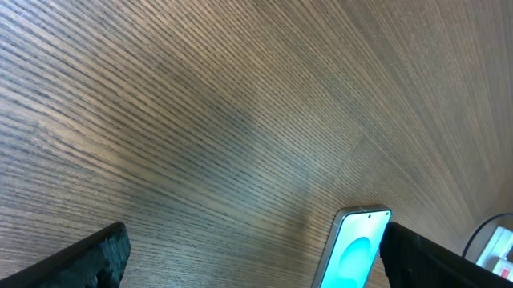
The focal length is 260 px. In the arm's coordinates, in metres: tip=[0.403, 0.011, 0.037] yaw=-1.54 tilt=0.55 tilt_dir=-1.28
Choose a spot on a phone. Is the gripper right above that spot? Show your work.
Phone: pixel (349, 253)
Where the gripper would land: (205, 180)
Offset right in the picture: about 0.122 m
Offset up in the picture: about -0.096 m
Picture right, in the arm's axes = (cos(yaw), sin(yaw)) = (cos(-1.54), sin(-1.54)) = (0.031, -1.000)
Picture up, in the arm's axes = (-sin(yaw), cos(yaw)) = (1.000, 0.031)
Move = offset right * picture right + offset up * picture up = 0.122 * (0.031, -1.000) + (-0.096) * (1.000, 0.031) = (-0.092, -0.125) m
Target = tip + move = (0.403, 0.011) + (-0.092, -0.125) = (0.311, -0.114) m
Length of the move = sqrt((-0.092)^2 + (-0.125)^2) = 0.155 m
Lined up (within 0.02 m)? 0.155 >= 0.02, so no
